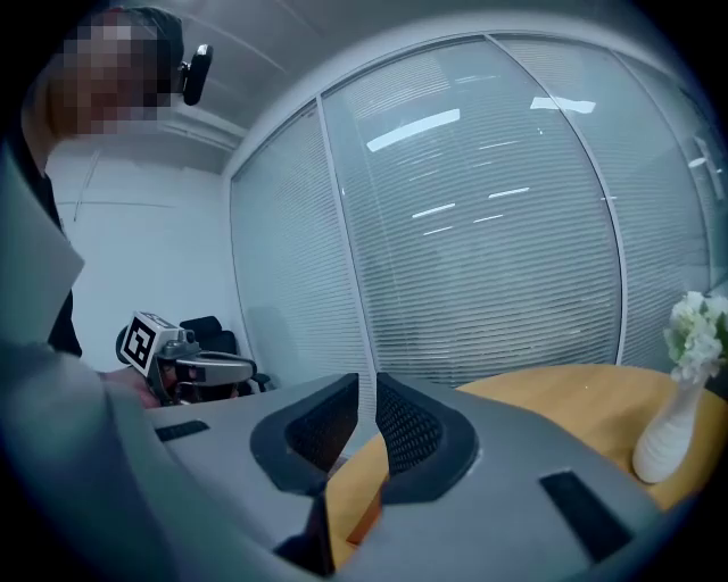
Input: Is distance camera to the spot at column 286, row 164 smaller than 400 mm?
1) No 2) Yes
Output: 1)
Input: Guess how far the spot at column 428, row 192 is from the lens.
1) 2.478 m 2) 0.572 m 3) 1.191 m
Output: 2)
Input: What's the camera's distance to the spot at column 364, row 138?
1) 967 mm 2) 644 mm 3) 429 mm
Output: 2)
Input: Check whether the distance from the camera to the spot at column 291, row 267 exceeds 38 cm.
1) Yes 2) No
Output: 1)
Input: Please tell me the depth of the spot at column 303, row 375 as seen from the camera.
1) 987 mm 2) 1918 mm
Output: 1)
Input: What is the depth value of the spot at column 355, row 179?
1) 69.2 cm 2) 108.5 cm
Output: 1)
